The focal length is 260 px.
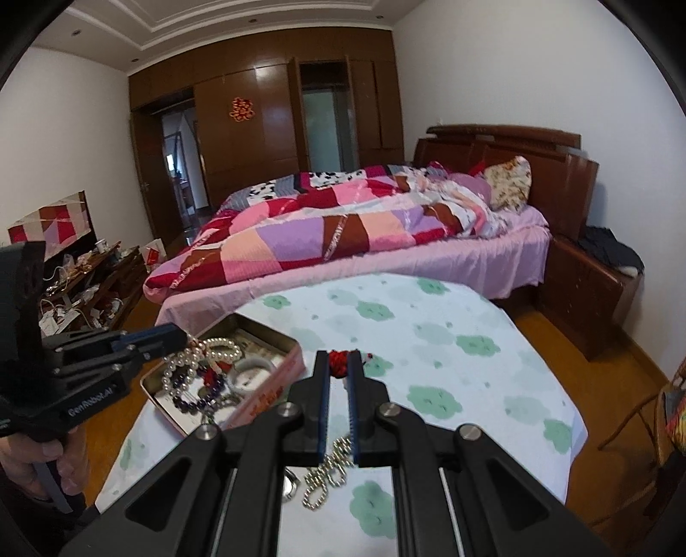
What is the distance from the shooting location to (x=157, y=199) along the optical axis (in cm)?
290.8

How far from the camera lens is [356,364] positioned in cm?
10.8

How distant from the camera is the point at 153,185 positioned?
9.177ft

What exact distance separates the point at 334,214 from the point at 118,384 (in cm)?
105.3

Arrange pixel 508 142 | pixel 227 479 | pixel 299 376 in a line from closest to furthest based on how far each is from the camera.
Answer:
1. pixel 227 479
2. pixel 299 376
3. pixel 508 142

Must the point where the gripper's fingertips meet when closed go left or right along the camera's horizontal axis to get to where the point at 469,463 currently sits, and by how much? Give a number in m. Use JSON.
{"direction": "right", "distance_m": 0.035}

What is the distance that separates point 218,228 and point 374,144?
2.621 m

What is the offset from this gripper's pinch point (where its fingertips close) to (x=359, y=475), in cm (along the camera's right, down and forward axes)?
(2.4, 15.3, 9.4)

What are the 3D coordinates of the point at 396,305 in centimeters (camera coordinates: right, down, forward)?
(11.0, 2.3, 46.1)

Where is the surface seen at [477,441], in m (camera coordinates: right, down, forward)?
(0.042, 0.044, 0.060)

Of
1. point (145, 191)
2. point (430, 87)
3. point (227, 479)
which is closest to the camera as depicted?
point (227, 479)

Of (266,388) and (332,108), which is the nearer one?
(266,388)

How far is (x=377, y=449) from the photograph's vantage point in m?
0.067

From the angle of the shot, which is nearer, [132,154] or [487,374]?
[487,374]

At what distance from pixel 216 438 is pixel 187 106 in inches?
178.68

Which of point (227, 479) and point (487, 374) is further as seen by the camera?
point (487, 374)

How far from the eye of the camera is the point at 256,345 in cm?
40.7

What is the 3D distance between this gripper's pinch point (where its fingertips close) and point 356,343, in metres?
0.273

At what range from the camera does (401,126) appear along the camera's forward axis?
9.892ft

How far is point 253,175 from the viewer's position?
9.790ft

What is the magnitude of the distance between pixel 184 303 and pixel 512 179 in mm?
1823

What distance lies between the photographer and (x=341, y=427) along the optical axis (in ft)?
0.910

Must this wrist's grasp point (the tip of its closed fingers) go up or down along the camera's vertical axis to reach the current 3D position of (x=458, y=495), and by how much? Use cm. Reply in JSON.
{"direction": "down", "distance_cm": 2.0}

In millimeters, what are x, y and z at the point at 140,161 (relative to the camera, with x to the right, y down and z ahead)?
(-2539, -1714, 2401)

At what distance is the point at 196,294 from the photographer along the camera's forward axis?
0.885 metres

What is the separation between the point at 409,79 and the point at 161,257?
3802mm

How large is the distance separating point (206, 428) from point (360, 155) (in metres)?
3.516
